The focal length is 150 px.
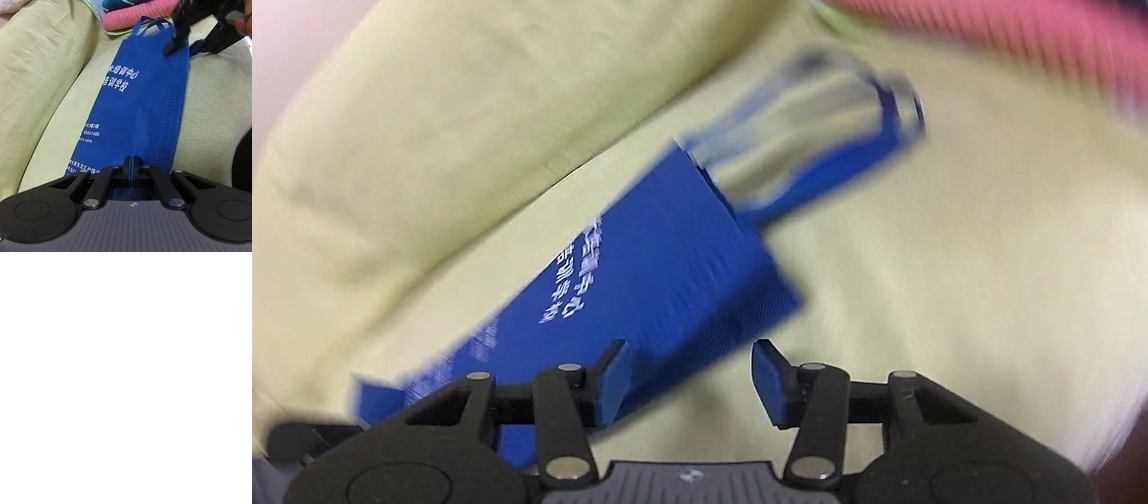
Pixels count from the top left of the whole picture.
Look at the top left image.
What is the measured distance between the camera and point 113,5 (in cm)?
46.9

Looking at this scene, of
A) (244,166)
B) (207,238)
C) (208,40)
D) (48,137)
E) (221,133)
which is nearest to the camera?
(207,238)

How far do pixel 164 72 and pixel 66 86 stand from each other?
0.427m

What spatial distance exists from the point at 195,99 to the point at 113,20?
0.559 m

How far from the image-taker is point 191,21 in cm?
13.2

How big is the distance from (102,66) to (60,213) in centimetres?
45.7

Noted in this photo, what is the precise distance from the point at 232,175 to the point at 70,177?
5.61 inches

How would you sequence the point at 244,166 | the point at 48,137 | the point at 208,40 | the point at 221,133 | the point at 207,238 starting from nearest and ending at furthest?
the point at 207,238
the point at 244,166
the point at 221,133
the point at 208,40
the point at 48,137

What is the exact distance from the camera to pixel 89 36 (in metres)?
0.530

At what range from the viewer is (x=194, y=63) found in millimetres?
209

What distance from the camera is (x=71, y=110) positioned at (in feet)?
1.327

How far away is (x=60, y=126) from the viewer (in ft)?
1.309

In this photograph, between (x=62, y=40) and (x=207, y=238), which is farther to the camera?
(x=62, y=40)

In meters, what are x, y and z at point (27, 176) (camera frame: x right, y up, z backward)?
(-0.361, -0.183, -0.410)

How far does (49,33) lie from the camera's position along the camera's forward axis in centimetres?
40.4

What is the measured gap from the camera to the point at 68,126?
0.361m

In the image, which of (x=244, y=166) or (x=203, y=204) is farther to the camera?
(x=244, y=166)

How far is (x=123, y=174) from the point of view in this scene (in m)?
0.103

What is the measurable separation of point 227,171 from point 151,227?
0.113 m

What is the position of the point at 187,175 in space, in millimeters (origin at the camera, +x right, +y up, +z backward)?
(38, -32, -81)

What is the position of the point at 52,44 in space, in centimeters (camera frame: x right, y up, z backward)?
(-28.1, 30.3, -42.6)

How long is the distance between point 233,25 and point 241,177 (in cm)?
18.4

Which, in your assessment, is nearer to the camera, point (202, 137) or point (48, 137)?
point (202, 137)
